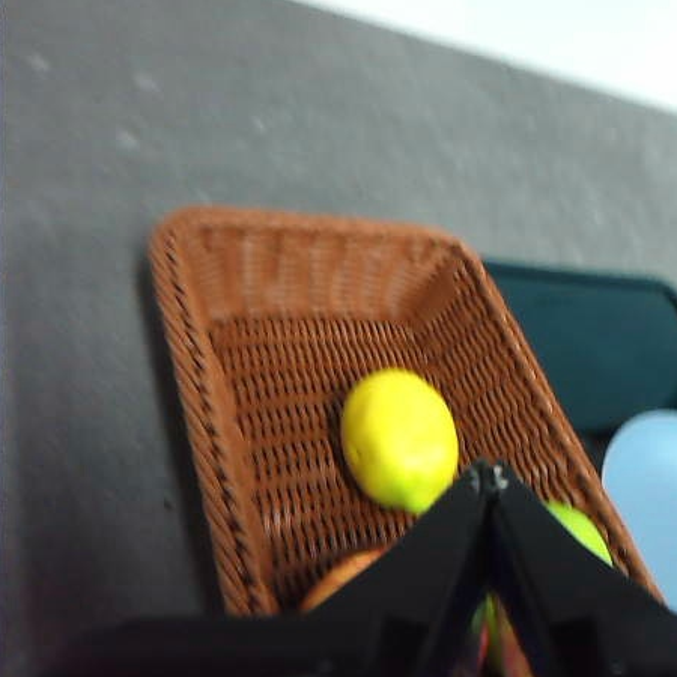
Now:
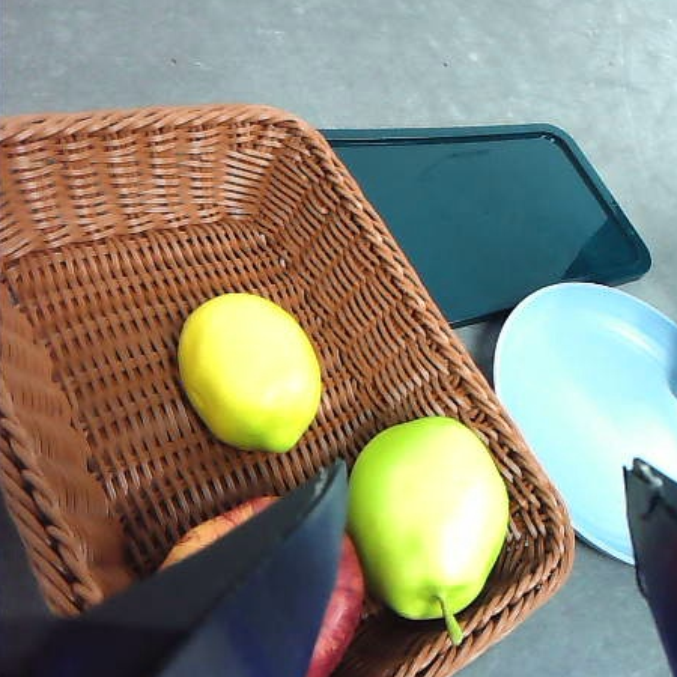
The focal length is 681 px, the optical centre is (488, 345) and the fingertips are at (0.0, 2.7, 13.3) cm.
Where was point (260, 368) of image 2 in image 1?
[414, 434]
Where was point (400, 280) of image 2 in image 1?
[532, 384]
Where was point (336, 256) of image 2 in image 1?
[475, 357]
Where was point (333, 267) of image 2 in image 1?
[471, 366]
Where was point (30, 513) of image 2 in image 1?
[223, 518]
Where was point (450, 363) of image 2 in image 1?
[569, 461]
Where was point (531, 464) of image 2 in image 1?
[639, 567]
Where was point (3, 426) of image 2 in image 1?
[213, 442]
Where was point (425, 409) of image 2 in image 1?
[540, 499]
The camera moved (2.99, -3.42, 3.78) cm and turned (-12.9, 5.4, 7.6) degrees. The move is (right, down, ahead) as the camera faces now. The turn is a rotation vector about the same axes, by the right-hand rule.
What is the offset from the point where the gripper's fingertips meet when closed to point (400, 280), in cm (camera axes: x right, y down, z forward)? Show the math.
In image 1: (532, 384)
Lens distortion: small
Corrected for the turn = (532, 384) rotated by (12.9, -5.4, -7.6) degrees = (462, 228)
Disparity in x = 462 - 400 = 62 px
Pixels from centre = 462 - 488 = -26 px
Depth = (focal length * move right - pixels from centre * move ahead) / disparity = (681 * 2.99 - (-26) * 3.78) / 62 = (2036.19 - (-98.28)) / 62 = 2134.47 / 62 = 34.4 cm
Right of the camera = (x - centre x) * depth / focal length = (400 - 488) * 34.4 / 681 = -4.4 cm
Down from the camera = (y - centre y) * depth / focal length = (280 - 345) * 34.4 / 681 = -3.3 cm
From the fingertips = (right, down, depth) - fingertips = (-4.4, -3.3, 34.4) - (0.0, 2.7, 13.3) = (-4.4, -6.0, 21.1) cm
Would closing now pinch that exact spot? no
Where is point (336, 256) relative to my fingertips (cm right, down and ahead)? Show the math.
In image 1: (475, 357)
Lens distortion: small
Corrected for the turn = (475, 357) rotated by (12.9, -5.4, -7.6) degrees = (401, 208)
Disparity in x = 401 - 336 = 65 px
Pixels from centre = 401 - 488 = -87 px
Depth = (focal length * move right - pixels from centre * move ahead) / disparity = (681 * 2.99 - (-87) * 3.78) / 65 = (2036.19 - (-328.86)) / 65 = 2365.05 / 65 = 36.4 cm
Right of the camera = (x - centre x) * depth / focal length = (336 - 488) * 36.4 / 681 = -8.1 cm
Down from the camera = (y - centre y) * depth / focal length = (256 - 345) * 36.4 / 681 = -4.8 cm
From the fingertips = (right, down, depth) - fingertips = (-8.1, -4.8, 36.4) - (0.0, 2.7, 13.3) = (-8.1, -7.5, 23.1) cm
Would closing now pinch that exact spot? no
